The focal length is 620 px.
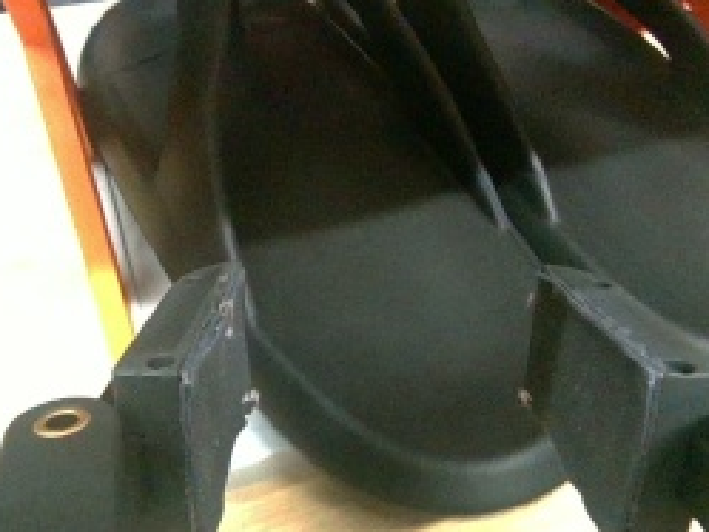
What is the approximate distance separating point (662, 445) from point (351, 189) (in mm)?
136

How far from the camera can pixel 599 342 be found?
0.088 meters

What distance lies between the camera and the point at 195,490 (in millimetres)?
75

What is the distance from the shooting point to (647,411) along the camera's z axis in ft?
0.251

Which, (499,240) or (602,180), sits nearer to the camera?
(499,240)

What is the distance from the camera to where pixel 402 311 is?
176 mm

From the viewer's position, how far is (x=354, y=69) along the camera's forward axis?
0.229m

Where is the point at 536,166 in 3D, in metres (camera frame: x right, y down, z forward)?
(0.059, -0.032, 0.205)

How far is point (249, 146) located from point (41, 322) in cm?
8.8

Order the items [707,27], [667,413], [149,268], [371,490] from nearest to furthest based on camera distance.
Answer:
1. [667,413]
2. [371,490]
3. [149,268]
4. [707,27]

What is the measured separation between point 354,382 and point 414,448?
2.2 centimetres

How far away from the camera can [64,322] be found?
19.5 centimetres

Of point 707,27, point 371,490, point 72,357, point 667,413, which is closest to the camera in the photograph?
point 667,413

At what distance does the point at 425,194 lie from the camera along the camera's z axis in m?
0.202

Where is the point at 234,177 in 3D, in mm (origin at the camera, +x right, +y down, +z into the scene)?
(-38, -27, 194)

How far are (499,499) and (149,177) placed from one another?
5.35 inches

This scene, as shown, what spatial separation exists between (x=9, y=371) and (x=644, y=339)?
6.87 inches

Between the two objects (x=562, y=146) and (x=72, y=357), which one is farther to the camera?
(x=562, y=146)

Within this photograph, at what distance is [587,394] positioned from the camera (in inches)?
3.57

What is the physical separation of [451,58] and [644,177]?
0.080 m

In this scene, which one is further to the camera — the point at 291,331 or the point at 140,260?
the point at 140,260

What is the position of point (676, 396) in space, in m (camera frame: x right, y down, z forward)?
(0.039, 0.016, 0.076)

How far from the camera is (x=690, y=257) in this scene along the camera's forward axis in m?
0.203
